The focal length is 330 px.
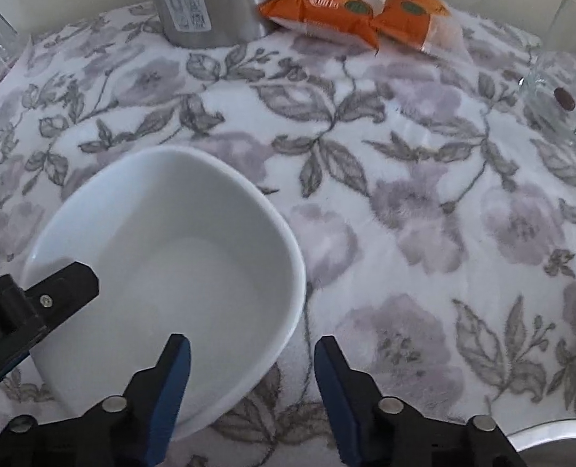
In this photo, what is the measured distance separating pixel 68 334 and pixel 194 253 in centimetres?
8.0

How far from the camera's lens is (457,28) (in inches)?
8.32

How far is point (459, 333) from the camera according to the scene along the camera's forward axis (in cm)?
15.2

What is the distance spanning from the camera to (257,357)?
0.314 feet

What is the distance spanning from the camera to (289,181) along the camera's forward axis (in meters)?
0.188

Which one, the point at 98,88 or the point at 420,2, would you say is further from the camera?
the point at 98,88

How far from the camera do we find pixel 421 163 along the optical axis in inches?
7.53

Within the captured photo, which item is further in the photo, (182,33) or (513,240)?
(182,33)

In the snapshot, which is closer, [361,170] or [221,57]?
[361,170]

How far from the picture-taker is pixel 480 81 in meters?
0.221

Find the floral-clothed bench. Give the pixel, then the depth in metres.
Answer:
(430, 201), 0.182 metres

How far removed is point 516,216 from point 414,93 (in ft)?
0.367

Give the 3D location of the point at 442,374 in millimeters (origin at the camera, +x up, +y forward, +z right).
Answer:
(-70, 144, 82)

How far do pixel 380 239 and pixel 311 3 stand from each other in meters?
0.194

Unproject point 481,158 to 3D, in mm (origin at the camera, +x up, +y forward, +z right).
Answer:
(53, 193, 134)

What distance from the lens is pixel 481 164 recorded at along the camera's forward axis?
191 millimetres

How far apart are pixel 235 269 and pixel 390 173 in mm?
106

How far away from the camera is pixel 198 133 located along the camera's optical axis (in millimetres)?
207
